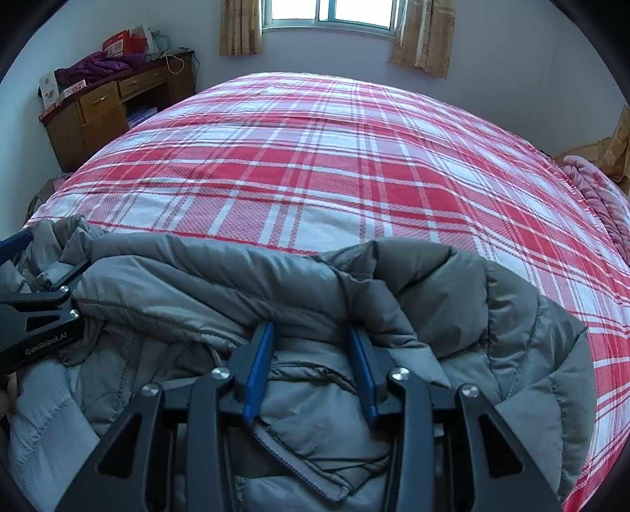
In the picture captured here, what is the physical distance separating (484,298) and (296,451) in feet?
0.38

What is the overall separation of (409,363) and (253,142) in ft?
0.78

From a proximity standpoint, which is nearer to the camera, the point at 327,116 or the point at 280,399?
the point at 280,399

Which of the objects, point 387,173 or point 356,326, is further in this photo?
point 387,173

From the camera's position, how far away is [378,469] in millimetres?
65

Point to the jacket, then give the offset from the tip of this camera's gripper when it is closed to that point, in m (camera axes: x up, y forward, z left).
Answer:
(452, 299), offset (0.024, -0.026, -0.070)

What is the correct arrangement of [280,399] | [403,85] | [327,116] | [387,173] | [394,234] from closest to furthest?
[280,399]
[394,234]
[387,173]
[327,116]
[403,85]

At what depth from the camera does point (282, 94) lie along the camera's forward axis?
360 millimetres

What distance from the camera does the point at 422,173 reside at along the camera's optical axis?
207mm

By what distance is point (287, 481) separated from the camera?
0.07m

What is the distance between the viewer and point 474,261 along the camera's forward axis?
0.11 m

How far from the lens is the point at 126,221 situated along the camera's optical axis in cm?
14.6

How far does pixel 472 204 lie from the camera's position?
18.6 centimetres

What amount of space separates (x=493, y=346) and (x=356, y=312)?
77mm

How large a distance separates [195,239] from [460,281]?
0.445ft

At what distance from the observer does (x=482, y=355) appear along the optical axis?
0.09m

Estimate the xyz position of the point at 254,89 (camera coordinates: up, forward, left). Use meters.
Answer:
(0.390, 0.397, 0.112)

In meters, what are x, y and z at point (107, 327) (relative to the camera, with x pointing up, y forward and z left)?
(-0.029, 0.095, 0.107)

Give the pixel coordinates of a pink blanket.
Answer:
[602,201]

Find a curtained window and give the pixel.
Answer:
(335,12)
